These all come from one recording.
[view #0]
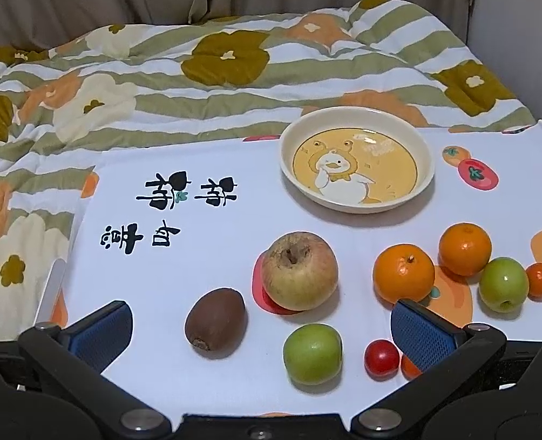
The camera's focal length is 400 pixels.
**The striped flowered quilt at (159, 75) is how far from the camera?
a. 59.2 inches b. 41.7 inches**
b

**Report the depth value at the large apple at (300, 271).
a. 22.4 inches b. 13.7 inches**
b

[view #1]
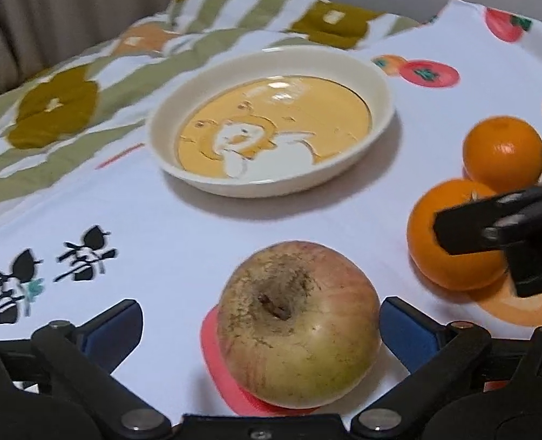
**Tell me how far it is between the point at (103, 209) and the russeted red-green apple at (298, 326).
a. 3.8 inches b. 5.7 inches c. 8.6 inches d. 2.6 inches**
c

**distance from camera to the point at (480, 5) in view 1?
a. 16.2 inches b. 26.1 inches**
a

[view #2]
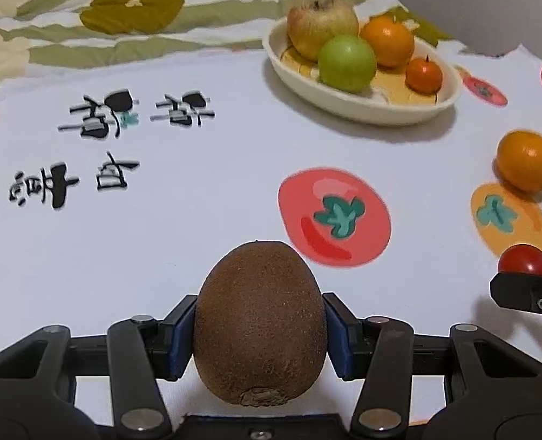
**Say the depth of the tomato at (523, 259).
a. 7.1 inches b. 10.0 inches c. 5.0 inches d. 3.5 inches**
a

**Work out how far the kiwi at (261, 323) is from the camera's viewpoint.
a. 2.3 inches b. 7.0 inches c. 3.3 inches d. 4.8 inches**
d

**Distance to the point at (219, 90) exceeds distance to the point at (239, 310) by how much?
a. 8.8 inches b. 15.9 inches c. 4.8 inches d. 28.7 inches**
a

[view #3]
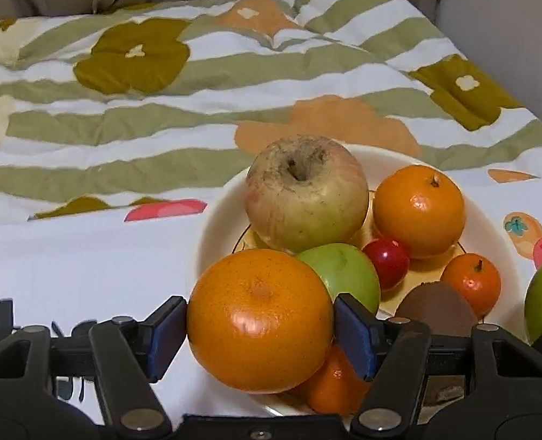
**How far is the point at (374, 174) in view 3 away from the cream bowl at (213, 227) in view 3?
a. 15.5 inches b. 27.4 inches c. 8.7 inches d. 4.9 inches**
d

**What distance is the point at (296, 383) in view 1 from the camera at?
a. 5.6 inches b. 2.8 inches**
a

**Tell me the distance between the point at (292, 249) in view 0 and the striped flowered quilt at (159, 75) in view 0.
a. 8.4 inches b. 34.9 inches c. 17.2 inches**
b

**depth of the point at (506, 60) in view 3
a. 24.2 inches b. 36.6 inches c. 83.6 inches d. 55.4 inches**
b

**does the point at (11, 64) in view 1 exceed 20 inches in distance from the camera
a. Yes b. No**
a

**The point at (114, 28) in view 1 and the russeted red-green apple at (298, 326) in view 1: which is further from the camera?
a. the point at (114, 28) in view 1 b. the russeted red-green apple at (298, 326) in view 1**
a

